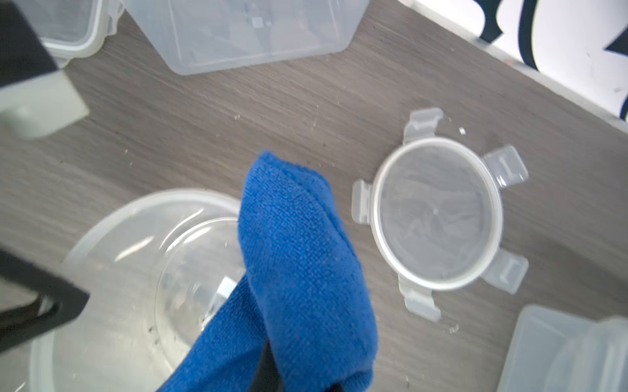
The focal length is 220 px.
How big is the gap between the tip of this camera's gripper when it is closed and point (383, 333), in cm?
17.2

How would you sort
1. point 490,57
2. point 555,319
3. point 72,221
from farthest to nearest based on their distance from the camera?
1. point 490,57
2. point 555,319
3. point 72,221

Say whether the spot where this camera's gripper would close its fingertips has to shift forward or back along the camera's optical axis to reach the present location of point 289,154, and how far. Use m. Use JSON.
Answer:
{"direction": "forward", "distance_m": 0.138}

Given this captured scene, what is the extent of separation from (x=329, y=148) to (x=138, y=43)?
22.4 centimetres

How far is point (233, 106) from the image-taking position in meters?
0.23

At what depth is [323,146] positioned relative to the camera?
23.9cm

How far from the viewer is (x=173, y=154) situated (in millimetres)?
222

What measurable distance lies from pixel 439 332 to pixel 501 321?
2.85 inches

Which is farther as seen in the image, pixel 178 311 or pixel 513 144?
pixel 513 144

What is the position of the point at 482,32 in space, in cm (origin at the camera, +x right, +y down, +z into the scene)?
(22.6, -19.7, 28.1)

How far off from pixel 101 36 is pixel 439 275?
0.42 metres

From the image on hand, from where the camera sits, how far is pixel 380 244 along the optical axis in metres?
0.23

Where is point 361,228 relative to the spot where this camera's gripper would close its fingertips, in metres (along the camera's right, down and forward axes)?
(0.058, -0.020, 0.138)

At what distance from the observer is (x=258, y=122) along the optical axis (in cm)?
23.4

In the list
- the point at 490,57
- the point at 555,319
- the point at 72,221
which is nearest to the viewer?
the point at 72,221

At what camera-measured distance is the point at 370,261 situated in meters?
0.23

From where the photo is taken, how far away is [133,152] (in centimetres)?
21.8

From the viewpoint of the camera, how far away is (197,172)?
0.22 metres

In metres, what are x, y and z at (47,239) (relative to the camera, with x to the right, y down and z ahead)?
(-0.239, 0.036, 0.203)

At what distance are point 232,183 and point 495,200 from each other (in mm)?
293

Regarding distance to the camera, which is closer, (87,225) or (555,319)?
(87,225)

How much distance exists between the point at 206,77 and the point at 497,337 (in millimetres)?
407

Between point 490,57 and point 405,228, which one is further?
point 490,57

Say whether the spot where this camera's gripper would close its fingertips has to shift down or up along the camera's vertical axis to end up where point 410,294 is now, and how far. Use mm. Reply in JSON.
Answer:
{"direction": "down", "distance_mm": 43}

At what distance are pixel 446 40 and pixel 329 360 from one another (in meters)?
0.35

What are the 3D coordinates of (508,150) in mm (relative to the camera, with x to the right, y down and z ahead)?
(235, -51, 255)

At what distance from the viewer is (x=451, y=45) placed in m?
0.27
